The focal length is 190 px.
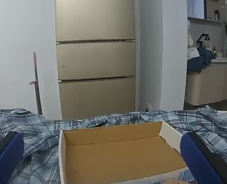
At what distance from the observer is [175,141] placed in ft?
1.266

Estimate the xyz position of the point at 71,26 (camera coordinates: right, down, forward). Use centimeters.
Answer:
(-26.2, -40.8, 110.2)

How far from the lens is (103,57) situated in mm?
1204

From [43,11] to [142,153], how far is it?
1527 mm

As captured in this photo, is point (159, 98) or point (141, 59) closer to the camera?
point (159, 98)

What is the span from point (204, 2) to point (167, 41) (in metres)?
1.007

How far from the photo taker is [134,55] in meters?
1.252

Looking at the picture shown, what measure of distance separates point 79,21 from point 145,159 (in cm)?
98.6

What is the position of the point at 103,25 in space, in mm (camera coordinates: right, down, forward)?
(-62, -426, 1149)

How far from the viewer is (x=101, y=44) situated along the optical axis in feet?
3.861

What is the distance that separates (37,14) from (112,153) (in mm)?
1506

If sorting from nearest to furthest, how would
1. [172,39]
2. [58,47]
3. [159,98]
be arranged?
[58,47] < [172,39] < [159,98]

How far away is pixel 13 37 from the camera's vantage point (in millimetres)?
1455

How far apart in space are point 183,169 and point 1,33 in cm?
172.4

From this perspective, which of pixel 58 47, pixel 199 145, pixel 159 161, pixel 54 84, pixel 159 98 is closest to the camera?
pixel 199 145

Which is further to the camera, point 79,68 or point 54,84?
point 54,84

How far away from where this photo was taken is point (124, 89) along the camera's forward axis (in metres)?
1.292

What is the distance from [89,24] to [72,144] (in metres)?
0.910

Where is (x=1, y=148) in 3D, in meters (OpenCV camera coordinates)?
(-0.056, 0.030, 0.081)

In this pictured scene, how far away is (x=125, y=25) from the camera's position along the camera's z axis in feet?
3.881

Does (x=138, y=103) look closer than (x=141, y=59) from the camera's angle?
No

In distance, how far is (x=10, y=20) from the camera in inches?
55.37

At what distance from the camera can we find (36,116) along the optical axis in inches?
20.08
